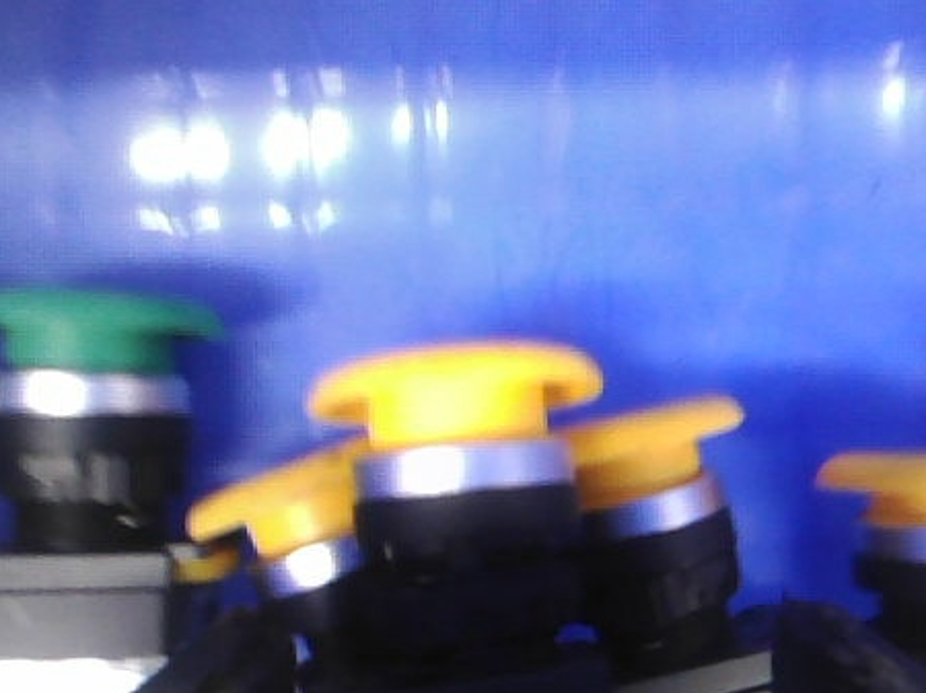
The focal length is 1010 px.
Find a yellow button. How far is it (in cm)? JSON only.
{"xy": [468, 391], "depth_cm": 11.8}
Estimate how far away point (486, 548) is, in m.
0.116
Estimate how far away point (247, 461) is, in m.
0.169
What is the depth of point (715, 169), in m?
0.173
